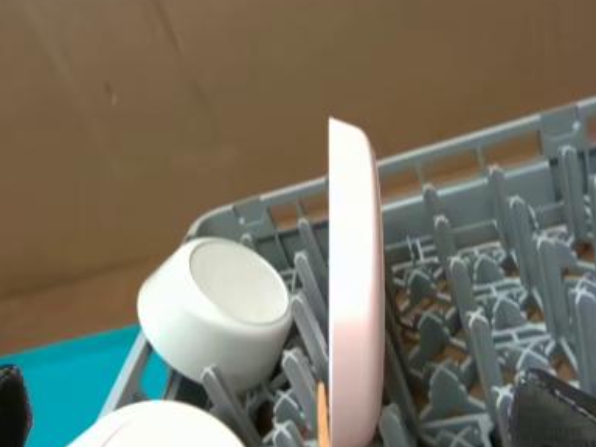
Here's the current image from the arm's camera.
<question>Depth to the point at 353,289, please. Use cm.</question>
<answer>Roughly 20.1 centimeters.</answer>
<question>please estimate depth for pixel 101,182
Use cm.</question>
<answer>Approximately 64.8 centimeters.</answer>
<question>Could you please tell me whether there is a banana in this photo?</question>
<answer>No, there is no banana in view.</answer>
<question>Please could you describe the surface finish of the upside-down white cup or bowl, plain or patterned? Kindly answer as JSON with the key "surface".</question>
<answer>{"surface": "plain"}</answer>
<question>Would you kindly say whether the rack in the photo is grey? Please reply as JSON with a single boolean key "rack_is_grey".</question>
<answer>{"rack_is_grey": true}</answer>
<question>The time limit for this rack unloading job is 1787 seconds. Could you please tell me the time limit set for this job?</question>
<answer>1787 seconds</answer>
